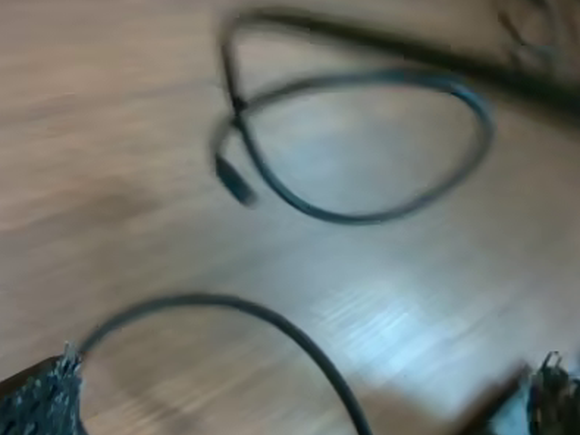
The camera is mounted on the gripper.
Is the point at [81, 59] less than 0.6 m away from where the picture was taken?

yes

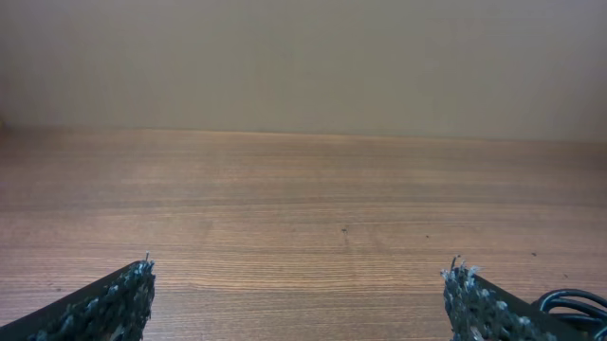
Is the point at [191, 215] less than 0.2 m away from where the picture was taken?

no

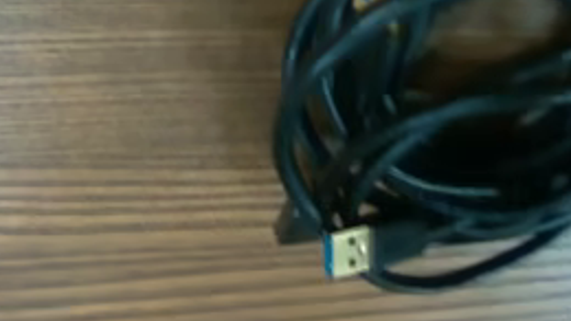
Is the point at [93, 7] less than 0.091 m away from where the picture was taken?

no

